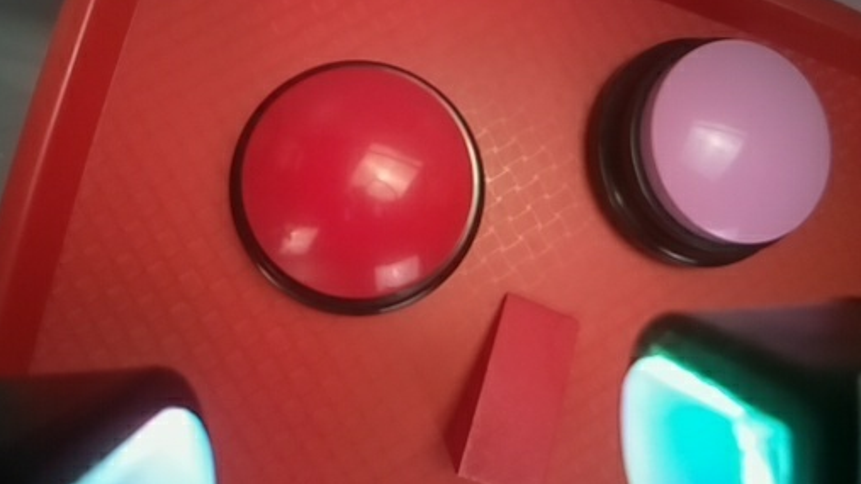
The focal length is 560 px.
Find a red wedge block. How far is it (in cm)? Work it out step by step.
Pixel: (517, 398)
Endpoints: (468, 380), (560, 411)
Size in pixels = sqrt((560 - 468)^2 + (411 - 380)^2) = 97 px
Actual size: about 3.3 cm
Depth = focal length * actual size / size in pixels = 560 * 3.3 / 97 = 19.1 cm
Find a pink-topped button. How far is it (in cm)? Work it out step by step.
Pixel: (734, 143)
Endpoints: (593, 151), (829, 151)
Size in pixels = 829 - 593 = 236 px
Actual size: about 8.2 cm
Depth = focal length * actual size / size in pixels = 560 * 8.2 / 236 = 19.5 cm
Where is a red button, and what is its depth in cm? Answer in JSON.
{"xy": [357, 180], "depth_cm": 16.6}
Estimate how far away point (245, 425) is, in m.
0.19
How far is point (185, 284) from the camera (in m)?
0.19
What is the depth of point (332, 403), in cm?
19.5
